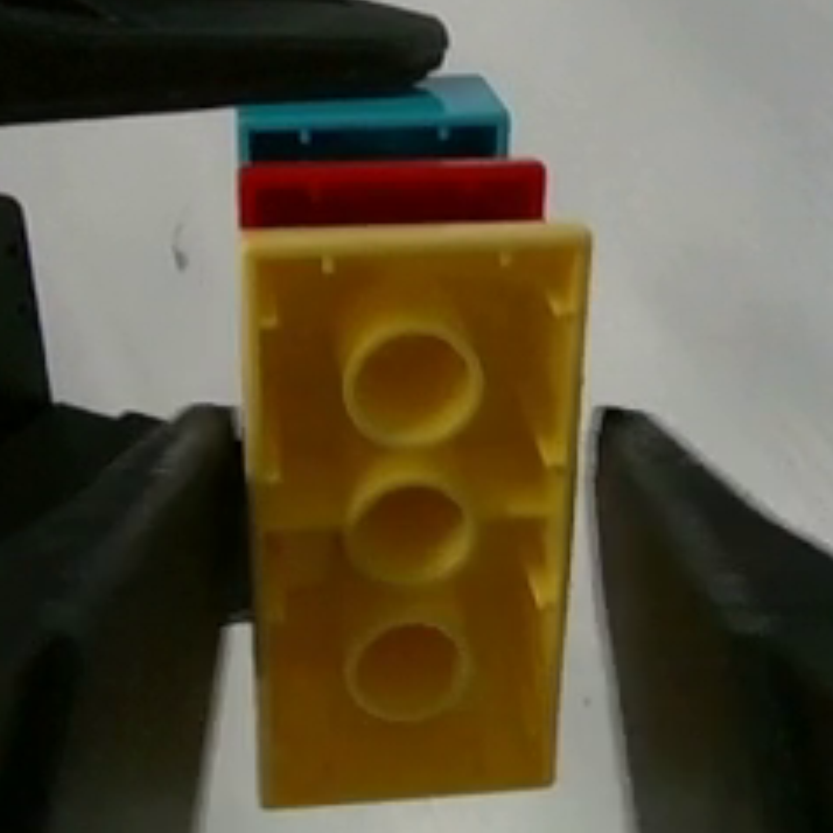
the yellow lego observed depth: 5.0 inches
breadth of the yellow lego: 1.2 inches
